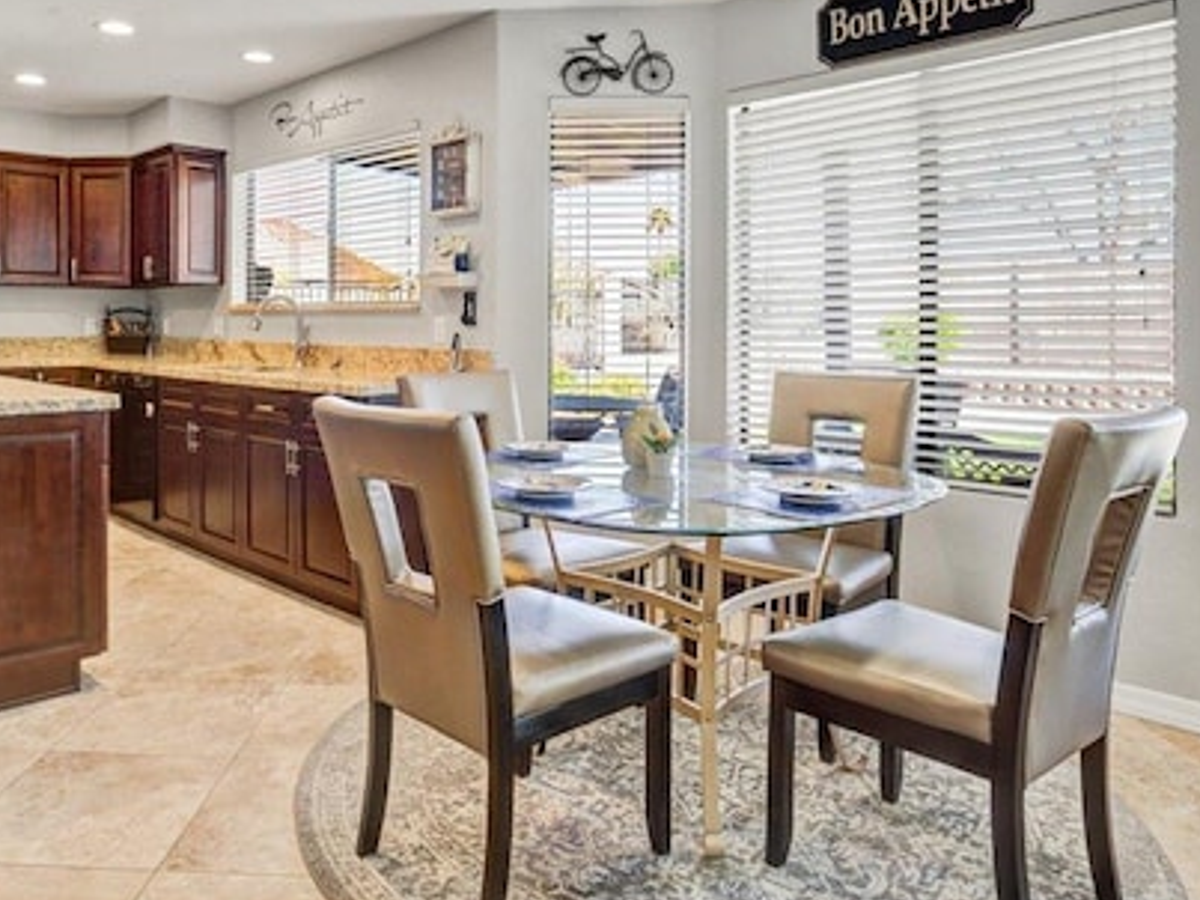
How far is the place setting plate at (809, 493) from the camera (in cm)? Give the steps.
Endpoints: (776, 495), (851, 495)
Actual size ~ 16.7 cm
Size in the image = 851 - 776 = 75 px
Focal length ~ 960 px
Depth = focal length * actual size / size in the image = 960 * 16.7 / 75 = 213.8 cm
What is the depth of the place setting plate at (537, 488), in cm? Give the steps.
Endpoints: (495, 487), (577, 492)
Actual size ~ 18.7 cm
Size in the image = sqrt((577 - 495)**2 + (492 - 487)**2) = 82 px
Depth = focal length * actual size / size in the image = 960 * 18.7 / 82 = 218.9 cm
